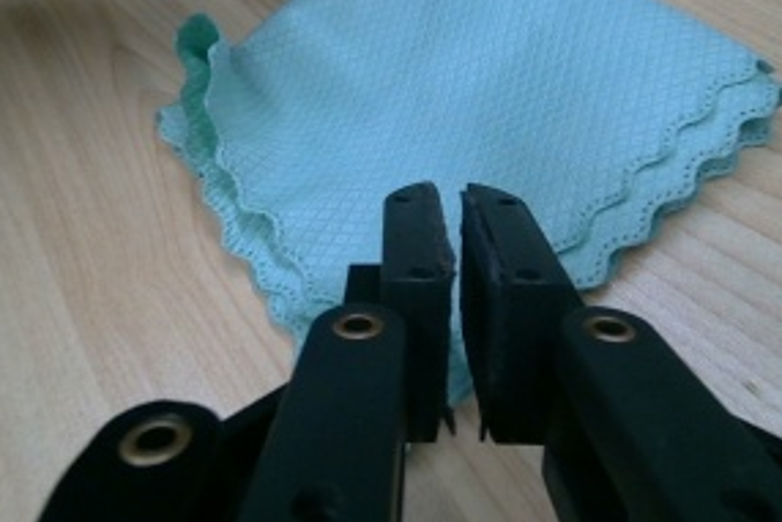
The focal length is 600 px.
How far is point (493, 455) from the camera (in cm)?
11.2
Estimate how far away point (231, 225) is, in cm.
15.2
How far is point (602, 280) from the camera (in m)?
0.125
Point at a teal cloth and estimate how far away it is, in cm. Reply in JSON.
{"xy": [463, 61], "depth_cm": 16.7}
